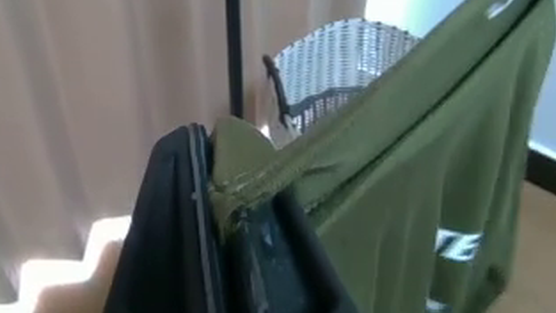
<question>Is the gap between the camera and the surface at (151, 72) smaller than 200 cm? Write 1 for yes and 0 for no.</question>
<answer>1</answer>
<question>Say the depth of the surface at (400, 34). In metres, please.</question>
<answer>1.210 m.</answer>
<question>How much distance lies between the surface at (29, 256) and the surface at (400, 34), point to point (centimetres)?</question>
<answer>88.2 cm.</answer>
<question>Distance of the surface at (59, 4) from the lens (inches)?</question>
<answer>37.4 in.</answer>
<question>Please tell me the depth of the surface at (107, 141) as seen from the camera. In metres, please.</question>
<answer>1.169 m.</answer>
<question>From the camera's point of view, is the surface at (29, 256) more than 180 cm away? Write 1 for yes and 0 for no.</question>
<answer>0</answer>
